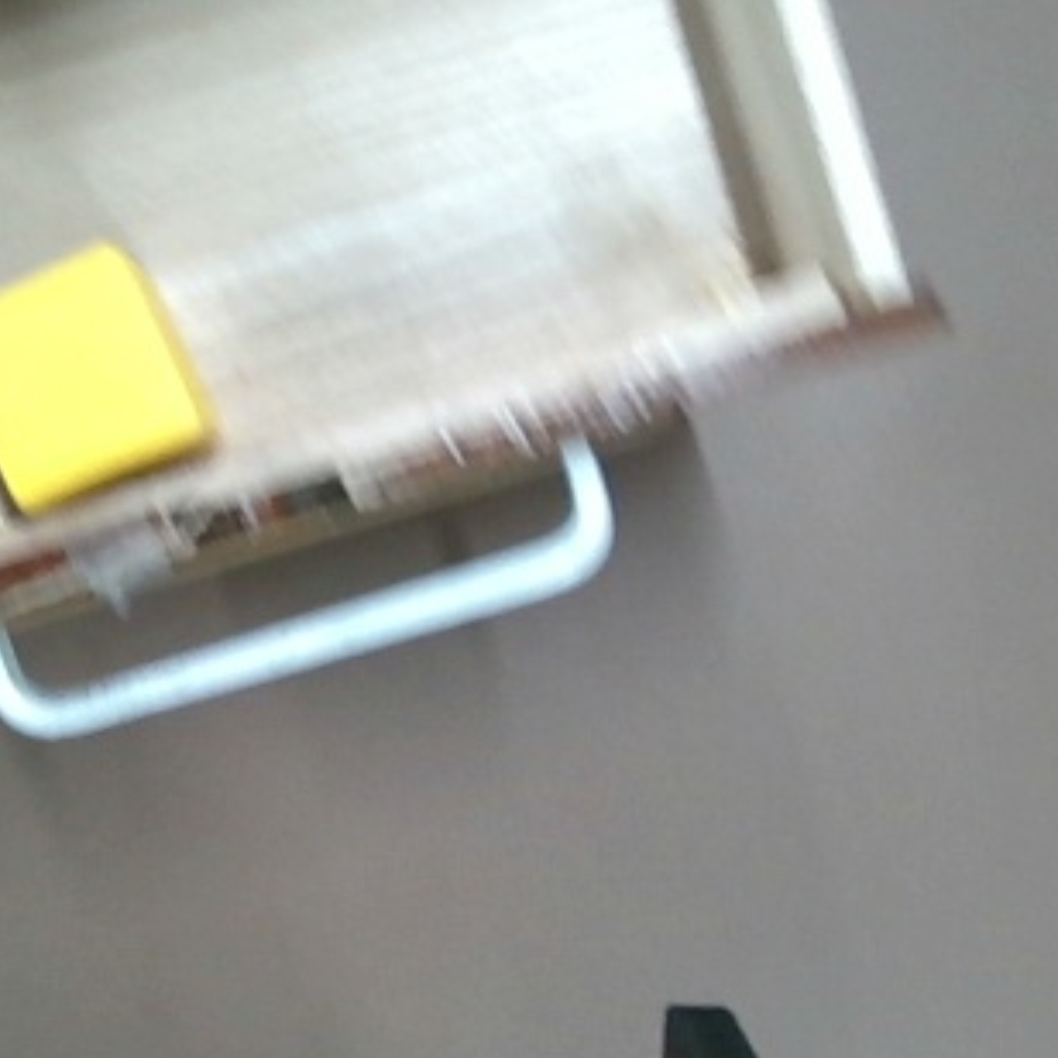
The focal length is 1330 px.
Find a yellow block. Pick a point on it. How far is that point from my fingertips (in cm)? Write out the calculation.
Where the fingertips would meet: at (285, 1038), depth ≈ 16.4 cm
Yellow block: at (70, 362), depth ≈ 32.1 cm
Forward = object depth - fingertip depth = 32.1 - 16.4 = 15.7 cm
Right of the fingertips ≈ -6.2 cm
Down from the fingertips ≈ -10.6 cm
Total distance = √(forward² + right² + down²) = √(15.7² + (-6.2)² + (-10.6)²) = 19.9 cm
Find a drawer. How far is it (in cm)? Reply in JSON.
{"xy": [420, 42], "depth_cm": 36.5}
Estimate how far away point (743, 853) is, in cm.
47.8
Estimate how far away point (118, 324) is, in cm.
32.1
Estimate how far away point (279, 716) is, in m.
0.483
